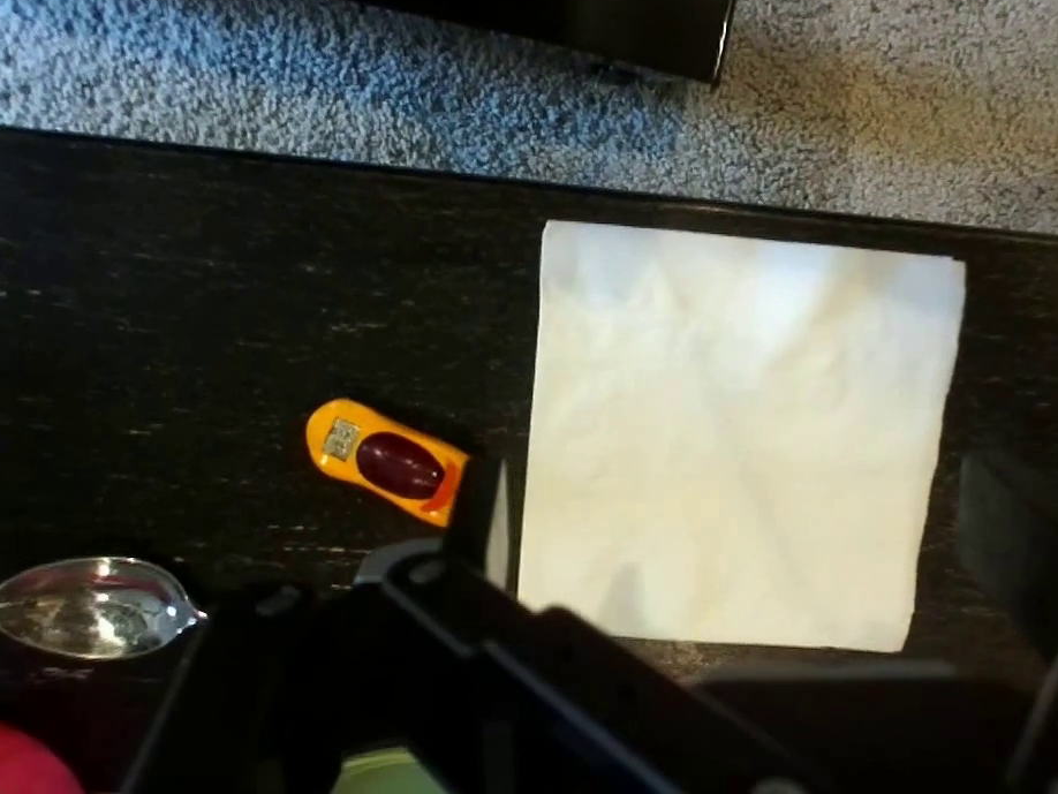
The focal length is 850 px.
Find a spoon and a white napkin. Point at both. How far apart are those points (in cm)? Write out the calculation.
Spoon: pixel (93, 609), depth ≈ 33.1 cm
White napkin: pixel (743, 424), depth ≈ 33.7 cm
Difference in the image plane ≈ 26.6 cm
Depth difference = 33.7 − 33.1 = 0.6 cm
Distance = √(difference in the image plane² + depth difference²) = √(26.6² + 0.6²) = 26.6 cm
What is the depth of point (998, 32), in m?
0.73
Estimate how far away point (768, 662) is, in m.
0.35
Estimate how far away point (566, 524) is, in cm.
34.2
